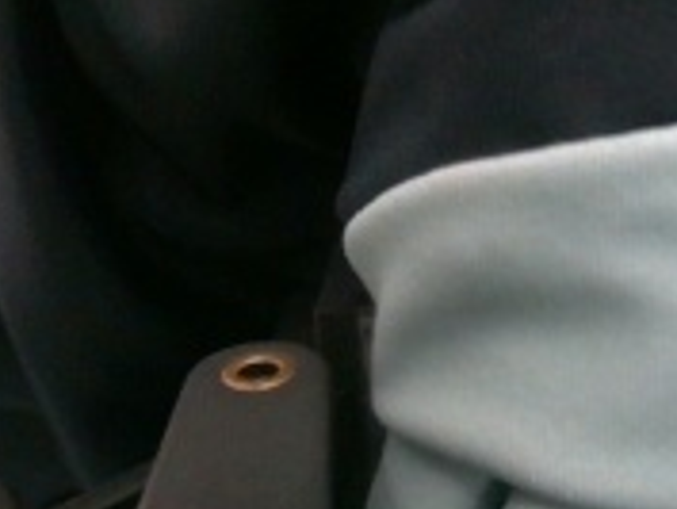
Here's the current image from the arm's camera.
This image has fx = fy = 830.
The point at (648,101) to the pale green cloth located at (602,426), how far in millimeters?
28 mm
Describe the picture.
A blurry close-up shows a pale grey-green cloth beside dark fabric, with a dark, rounded strip bearing a copper-coloured eyelet at the bottom.
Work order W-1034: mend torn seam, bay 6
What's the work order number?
It's W-1034.
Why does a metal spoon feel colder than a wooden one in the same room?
Metal conducts heat away from your hand faster than wood does.
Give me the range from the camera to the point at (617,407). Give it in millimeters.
66 mm
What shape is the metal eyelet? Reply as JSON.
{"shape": "round"}
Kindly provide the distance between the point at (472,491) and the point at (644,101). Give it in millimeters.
37 mm
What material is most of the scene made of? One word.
Fabric
